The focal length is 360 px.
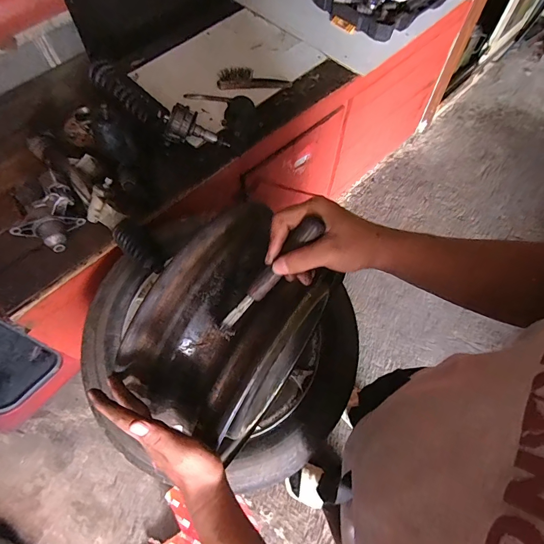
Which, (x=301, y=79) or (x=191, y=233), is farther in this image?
(x=301, y=79)

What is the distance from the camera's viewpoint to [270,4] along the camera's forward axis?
1183 millimetres

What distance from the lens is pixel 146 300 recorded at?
406mm

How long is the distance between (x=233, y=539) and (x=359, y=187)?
1.546 metres

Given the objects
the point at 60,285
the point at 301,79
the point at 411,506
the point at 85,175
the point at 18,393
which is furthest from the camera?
the point at 18,393

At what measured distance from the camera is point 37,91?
3.367ft

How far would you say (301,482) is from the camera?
3.756 ft

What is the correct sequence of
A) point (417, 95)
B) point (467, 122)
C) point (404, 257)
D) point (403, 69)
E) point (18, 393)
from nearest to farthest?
point (404, 257) → point (18, 393) → point (403, 69) → point (417, 95) → point (467, 122)

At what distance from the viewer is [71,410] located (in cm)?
129.6

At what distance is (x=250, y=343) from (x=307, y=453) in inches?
16.69

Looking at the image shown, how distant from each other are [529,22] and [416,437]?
268.2 centimetres

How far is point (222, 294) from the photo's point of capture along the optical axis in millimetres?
423

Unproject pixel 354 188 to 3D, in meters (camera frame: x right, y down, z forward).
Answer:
(0.386, -0.391, 1.673)

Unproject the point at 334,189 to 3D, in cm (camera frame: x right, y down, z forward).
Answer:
(33.3, -43.5, 189.5)

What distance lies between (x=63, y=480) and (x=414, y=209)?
177.3 centimetres

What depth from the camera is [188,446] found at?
0.342 m

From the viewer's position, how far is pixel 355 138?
1648 millimetres

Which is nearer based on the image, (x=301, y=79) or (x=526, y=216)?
(x=301, y=79)

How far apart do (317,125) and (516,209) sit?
1.238 meters

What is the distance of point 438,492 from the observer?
0.260 m

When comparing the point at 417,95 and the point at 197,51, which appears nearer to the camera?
the point at 197,51

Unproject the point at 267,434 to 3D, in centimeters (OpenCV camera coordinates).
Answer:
(-0.9, 31.7, 69.9)

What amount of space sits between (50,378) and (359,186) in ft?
4.783
